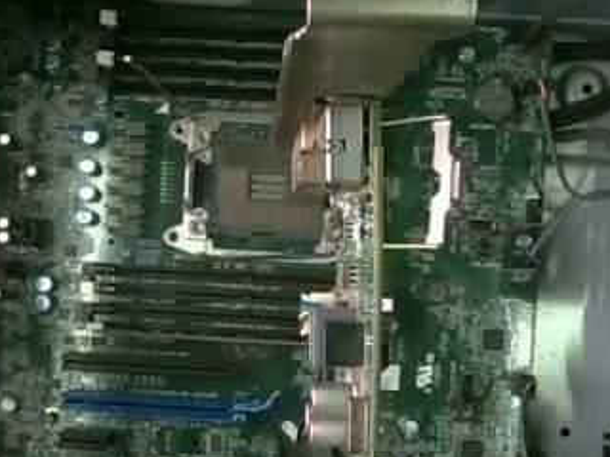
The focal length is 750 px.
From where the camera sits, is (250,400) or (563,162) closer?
(250,400)

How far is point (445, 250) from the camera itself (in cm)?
39.3

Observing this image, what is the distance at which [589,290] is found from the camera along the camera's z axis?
15.98 inches

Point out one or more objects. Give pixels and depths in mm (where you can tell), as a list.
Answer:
- gpu (370, 337)
- motherboard (147, 414): 378 mm

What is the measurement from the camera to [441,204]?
346mm

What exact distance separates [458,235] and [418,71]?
0.286ft

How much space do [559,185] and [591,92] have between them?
0.058 meters

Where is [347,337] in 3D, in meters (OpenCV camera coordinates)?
(0.008, 0.021, 0.140)

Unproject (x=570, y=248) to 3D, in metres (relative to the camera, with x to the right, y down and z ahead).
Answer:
(0.141, 0.011, 0.404)

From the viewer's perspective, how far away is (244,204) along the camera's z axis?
0.391 m

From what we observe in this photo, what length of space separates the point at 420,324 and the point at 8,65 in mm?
254

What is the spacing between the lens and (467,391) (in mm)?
380

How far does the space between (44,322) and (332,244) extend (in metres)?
0.156

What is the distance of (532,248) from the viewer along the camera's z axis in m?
0.390

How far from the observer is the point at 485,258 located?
0.392 metres

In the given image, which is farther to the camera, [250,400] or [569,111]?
[569,111]

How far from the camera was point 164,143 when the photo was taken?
395mm
